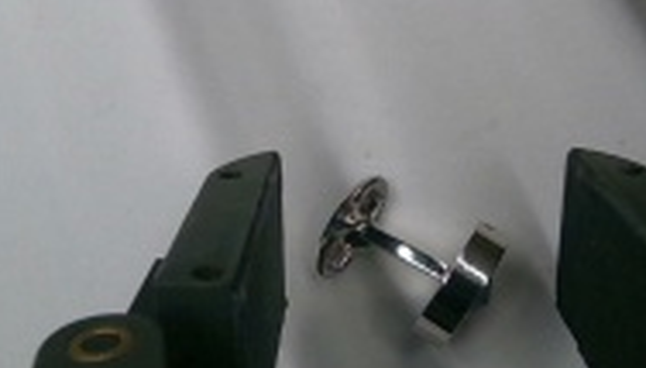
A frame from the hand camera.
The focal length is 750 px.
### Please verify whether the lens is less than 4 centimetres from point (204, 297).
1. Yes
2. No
2

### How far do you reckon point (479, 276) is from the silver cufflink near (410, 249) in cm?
1.2 centimetres

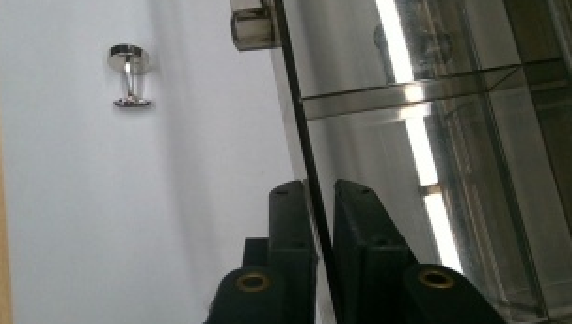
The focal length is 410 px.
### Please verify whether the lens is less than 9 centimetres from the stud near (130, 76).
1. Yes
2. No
2

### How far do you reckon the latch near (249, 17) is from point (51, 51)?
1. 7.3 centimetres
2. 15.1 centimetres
2

